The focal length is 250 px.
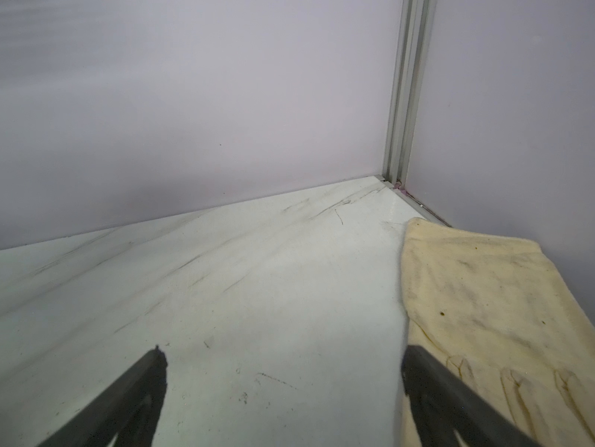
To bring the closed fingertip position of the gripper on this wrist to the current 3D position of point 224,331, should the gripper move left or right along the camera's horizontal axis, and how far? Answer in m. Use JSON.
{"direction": "left", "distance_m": 0.061}

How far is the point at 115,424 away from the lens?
6.7 cm

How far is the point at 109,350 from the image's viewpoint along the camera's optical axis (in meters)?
0.214

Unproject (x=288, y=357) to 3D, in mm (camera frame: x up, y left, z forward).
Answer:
(-101, 8, 205)

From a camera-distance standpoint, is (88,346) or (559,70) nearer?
(88,346)

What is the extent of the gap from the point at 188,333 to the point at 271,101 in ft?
1.020

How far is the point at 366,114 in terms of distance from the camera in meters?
0.428

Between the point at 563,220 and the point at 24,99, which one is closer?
the point at 563,220

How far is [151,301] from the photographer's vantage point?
0.254 metres

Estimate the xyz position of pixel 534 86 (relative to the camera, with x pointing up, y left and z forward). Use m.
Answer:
(0.128, -0.238, 0.264)

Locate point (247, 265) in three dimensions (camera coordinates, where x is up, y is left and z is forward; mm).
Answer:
(-45, 60, 291)

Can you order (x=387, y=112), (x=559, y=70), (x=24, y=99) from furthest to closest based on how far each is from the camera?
(x=387, y=112) > (x=24, y=99) > (x=559, y=70)

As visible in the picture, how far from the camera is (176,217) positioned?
37.9cm

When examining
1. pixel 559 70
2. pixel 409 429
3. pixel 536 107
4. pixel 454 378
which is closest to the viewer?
pixel 454 378

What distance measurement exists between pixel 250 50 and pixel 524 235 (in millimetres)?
397

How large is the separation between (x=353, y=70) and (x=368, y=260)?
0.910 ft

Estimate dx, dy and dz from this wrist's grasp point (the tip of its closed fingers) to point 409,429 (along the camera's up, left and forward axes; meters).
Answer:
(-0.070, -0.075, 0.067)

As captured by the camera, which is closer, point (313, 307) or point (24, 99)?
point (313, 307)

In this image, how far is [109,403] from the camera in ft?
0.217

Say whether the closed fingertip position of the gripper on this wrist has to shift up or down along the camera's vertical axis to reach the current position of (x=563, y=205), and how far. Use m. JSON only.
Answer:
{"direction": "up", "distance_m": 0.065}

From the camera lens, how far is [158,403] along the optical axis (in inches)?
3.48

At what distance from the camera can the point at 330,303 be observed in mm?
244

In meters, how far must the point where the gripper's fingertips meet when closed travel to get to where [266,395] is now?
0.112

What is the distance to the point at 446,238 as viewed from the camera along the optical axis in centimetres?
29.5

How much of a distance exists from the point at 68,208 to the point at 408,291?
19.03 inches

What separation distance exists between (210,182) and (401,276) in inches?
12.28

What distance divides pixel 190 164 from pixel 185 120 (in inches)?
2.44
